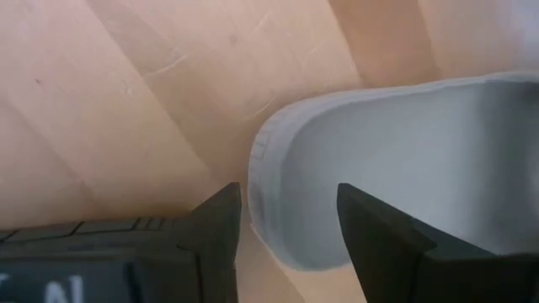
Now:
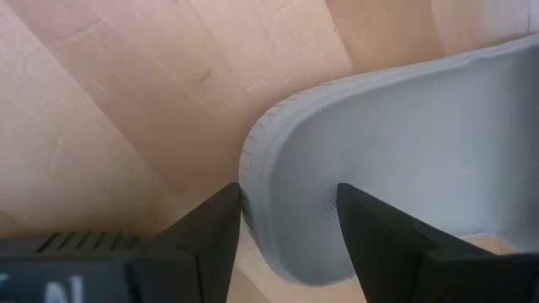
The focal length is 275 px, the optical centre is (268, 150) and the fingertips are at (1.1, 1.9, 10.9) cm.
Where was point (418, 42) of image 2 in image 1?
[416, 65]
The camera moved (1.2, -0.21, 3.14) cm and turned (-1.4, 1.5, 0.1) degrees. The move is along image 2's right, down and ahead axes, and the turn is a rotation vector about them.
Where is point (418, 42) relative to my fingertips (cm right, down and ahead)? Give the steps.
In image 1: (416, 65)
Lens distortion: small
Corrected for the turn = (416, 65) rotated by (1.4, -1.5, -0.1) degrees = (408, 59)
Parallax in y = 59 - 42 = 17 px
Pixels from centre = 59 - 150 = -91 px
Depth = (focal length * move down - pixels from centre * move ahead) / parallax = (275 * (-0.21) - (-91) * 3.14) / 17 = (-57.75 - (-285.74)) / 17 = 227.99 / 17 = 13.4 cm
Right of the camera ~ 7.4 cm
Down from the camera ~ -5.4 cm
From the fingertips = (right, down, depth) - fingertips = (7.4, -5.4, 13.4) - (1.1, 1.9, 10.9) = (6.3, -7.3, 2.5) cm
Between the fingers? no
